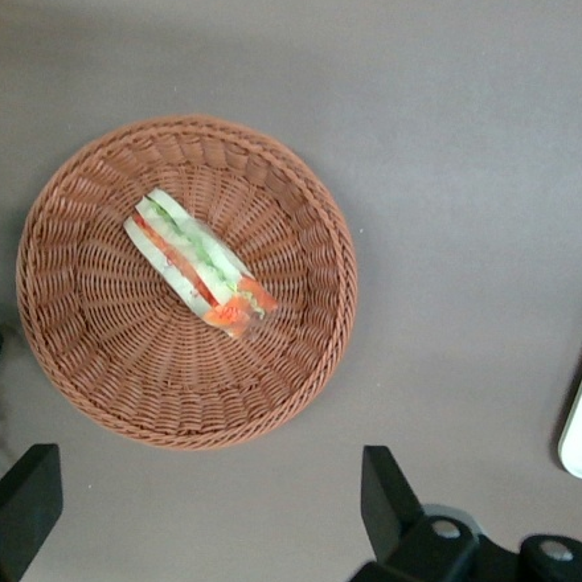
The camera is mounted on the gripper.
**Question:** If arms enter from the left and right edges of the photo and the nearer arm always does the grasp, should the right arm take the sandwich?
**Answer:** No.

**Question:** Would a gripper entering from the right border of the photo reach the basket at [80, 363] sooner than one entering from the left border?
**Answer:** No.

